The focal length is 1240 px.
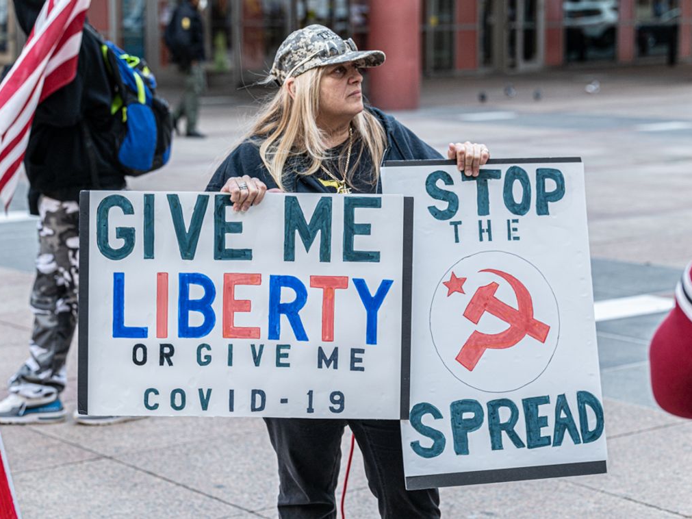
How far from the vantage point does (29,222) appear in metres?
11.3

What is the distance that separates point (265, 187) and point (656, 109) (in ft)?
63.6

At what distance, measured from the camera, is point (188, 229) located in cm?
327

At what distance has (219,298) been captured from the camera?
328 cm

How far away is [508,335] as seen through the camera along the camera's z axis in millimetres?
3321

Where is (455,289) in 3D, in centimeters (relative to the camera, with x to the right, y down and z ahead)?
(29, 8, 333)

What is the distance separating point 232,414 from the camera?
3.24 meters

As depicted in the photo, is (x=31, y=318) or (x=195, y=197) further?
(x=31, y=318)

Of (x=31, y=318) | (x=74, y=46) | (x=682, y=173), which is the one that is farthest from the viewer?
(x=682, y=173)

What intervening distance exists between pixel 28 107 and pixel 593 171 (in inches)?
386

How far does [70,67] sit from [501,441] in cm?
277

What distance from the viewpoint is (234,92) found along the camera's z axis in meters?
27.0

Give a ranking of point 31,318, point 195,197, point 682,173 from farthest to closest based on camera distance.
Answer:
1. point 682,173
2. point 31,318
3. point 195,197

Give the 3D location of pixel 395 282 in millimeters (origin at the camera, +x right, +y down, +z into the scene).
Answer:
(131, 60, 3273)

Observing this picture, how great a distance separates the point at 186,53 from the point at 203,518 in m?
13.2

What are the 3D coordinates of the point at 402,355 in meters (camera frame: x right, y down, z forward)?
(0.15, 0.25, 3.27)

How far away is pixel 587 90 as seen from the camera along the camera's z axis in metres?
26.2

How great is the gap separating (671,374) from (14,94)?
358cm

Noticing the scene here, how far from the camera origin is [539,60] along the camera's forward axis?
1345 inches

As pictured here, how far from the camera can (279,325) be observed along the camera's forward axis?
3270mm

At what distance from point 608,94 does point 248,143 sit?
22879 mm

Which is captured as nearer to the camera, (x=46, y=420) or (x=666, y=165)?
(x=46, y=420)

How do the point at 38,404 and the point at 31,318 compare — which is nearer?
the point at 38,404
